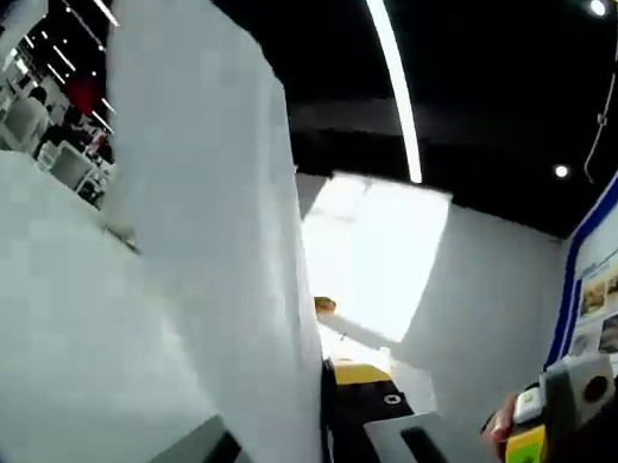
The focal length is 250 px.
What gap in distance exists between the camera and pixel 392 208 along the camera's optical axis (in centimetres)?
286.0

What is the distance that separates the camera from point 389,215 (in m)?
2.836

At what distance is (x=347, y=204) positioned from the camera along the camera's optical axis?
3162 millimetres

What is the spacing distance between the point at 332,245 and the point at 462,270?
152.2 centimetres

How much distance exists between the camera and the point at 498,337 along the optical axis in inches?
65.90

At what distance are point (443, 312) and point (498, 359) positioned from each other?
2.498 ft

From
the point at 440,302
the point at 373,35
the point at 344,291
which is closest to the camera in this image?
the point at 373,35

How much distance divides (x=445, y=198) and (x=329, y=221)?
4.779ft

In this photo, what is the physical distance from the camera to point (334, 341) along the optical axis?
3.701ft

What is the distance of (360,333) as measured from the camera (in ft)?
7.635

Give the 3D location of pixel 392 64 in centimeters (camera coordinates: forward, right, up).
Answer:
(146.0, 59.7, 122.7)

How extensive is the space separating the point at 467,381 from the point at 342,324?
1.419 metres

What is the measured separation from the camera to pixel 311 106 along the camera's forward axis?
2747mm

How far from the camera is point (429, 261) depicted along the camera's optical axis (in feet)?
7.782

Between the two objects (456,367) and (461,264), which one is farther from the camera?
(461,264)

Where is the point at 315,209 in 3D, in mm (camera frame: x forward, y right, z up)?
(3335, 87, 293)

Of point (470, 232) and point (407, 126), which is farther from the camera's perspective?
point (470, 232)
